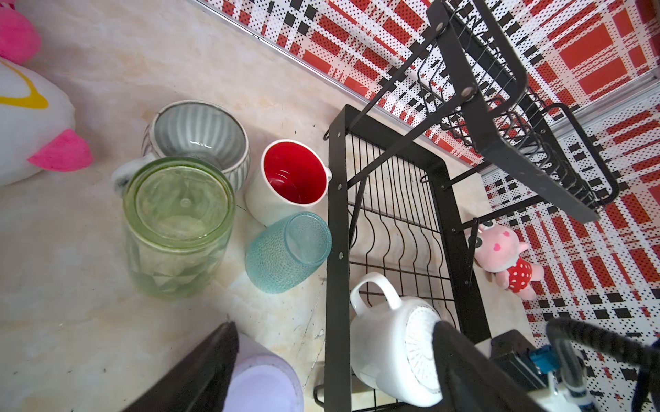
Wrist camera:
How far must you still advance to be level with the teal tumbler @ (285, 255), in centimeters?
11.2
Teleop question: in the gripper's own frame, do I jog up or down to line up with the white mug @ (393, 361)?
down
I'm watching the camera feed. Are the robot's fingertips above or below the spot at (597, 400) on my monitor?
above
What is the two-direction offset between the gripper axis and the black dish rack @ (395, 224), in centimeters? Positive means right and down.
(11.4, 13.5)
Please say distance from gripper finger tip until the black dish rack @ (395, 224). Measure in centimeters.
35.0
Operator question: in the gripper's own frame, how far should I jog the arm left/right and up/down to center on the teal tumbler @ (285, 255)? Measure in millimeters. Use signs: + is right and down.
(-45, 51)
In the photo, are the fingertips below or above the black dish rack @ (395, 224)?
below
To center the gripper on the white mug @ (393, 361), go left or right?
right
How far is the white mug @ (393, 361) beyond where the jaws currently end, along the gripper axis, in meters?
0.067
